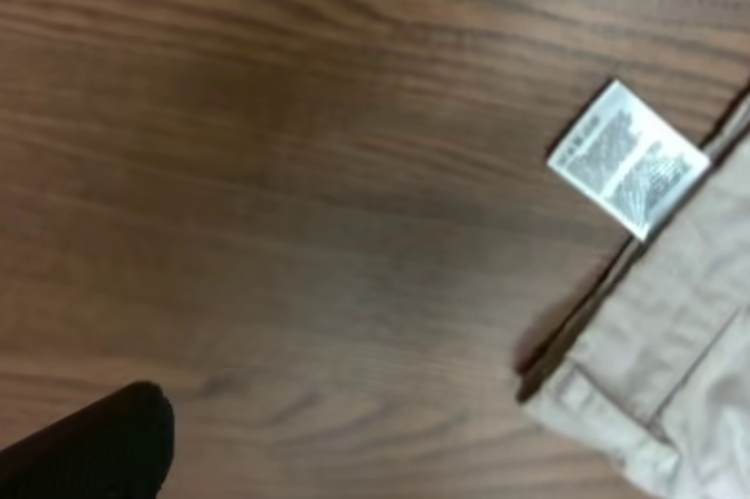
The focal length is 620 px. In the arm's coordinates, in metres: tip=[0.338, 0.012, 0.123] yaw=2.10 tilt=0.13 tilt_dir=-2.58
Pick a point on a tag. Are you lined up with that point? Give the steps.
Tag: pixel (623, 160)
Going straight down, the gripper lands at: (469, 177)
Gap right in the picture ≈ 0.054 m
Gap up in the picture ≈ 0.008 m
Picture right, in the arm's axes = (cos(yaw), sin(yaw)) = (cos(2.10), sin(2.10)) = (-0.505, 0.863)
Picture up, in the arm's axes = (-sin(yaw), cos(yaw)) = (-0.863, -0.505)
Move = gap right × picture right + gap up × picture up = 0.054 × (-0.505, 0.863) + 0.008 × (-0.863, -0.505) = (-0.034, 0.043) m
Target = tip + move = (0.338, 0.012) + (-0.034, 0.043) = (0.304, 0.055) m
Distance to move = √((-0.034)² + 0.043²) = 0.055 m
Lined up (within 0.02 m)? 0.055 ≥ 0.02, so no
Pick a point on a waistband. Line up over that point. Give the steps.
Waistband: pixel (665, 310)
Going straight down, the gripper lands at: (469, 177)
Gap right in the picture ≈ 0.076 m
Gap up in the picture ≈ -0.052 m
Picture right, in the arm's axes = (cos(yaw), sin(yaw)) = (cos(2.10), sin(2.10)) = (-0.505, 0.863)
Picture up, in the arm's axes = (-sin(yaw), cos(yaw)) = (-0.863, -0.505)
Move = gap right × picture right + gap up × picture up = 0.076 × (-0.505, 0.863) + (-0.052) × (-0.863, -0.505) = (0.006, 0.092) m
Target = tip + move = (0.338, 0.012) + (0.006, 0.092) = (0.344, 0.104) m
Distance to move = √(0.006² + 0.092²) = 0.092 m
Lined up before moving (within 0.02 m)? 0.092 ≥ 0.02, so no
